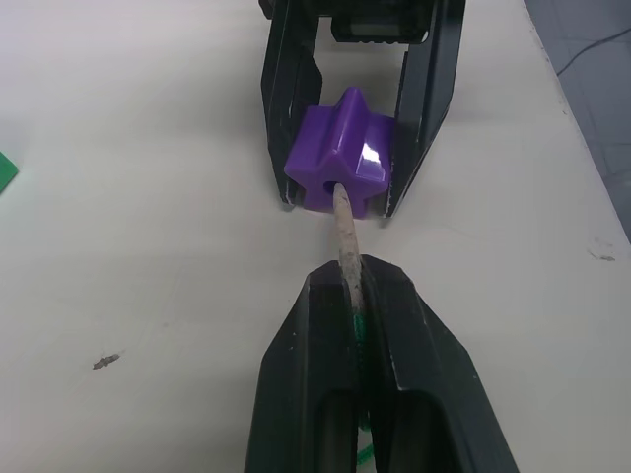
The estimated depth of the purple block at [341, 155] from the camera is 10.9 cm.
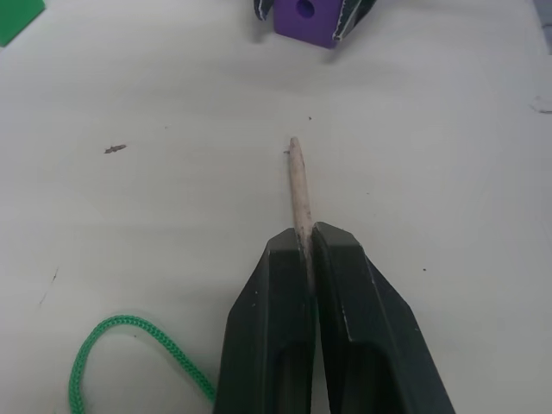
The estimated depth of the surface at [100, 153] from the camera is 11.8 cm.
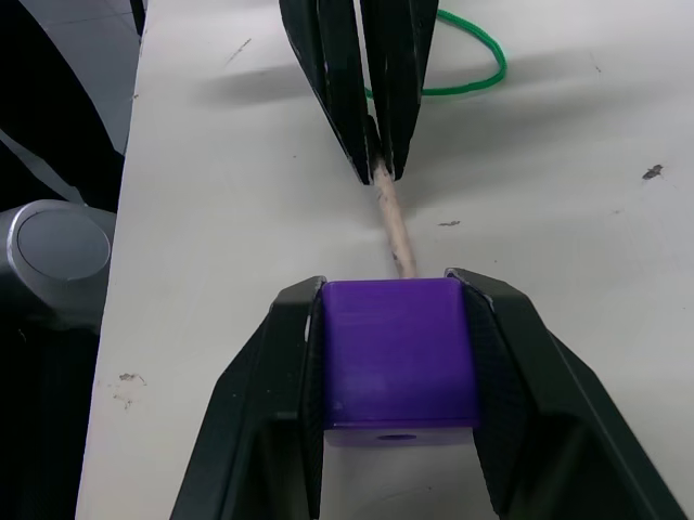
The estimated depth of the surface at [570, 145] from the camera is 12.9 cm.
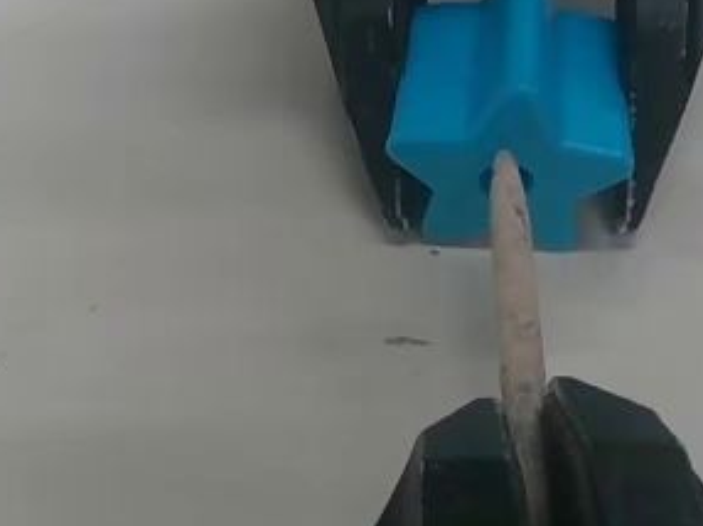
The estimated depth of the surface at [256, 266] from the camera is 14.5 cm.
